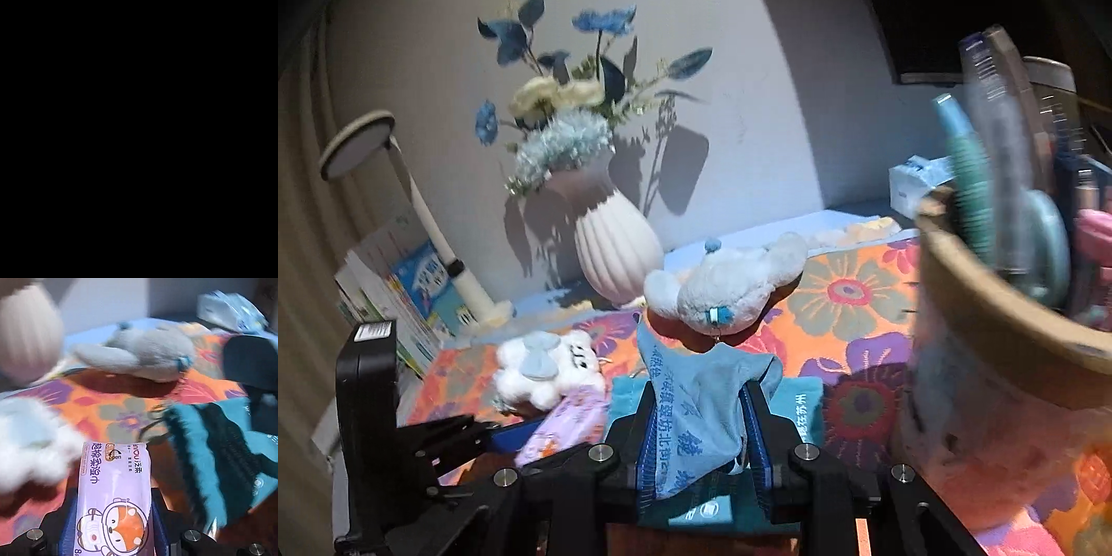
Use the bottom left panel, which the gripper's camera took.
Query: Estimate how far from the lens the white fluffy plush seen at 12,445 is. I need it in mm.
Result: About 103mm.
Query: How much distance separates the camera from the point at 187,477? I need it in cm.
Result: About 12.9cm.
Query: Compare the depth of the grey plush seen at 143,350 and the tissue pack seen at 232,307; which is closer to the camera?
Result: The grey plush.
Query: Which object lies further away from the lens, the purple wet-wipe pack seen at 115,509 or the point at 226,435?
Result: The point at 226,435.
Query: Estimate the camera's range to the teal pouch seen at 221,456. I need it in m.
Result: About 0.153m.
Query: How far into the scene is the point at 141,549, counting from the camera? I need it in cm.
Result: About 8.9cm.
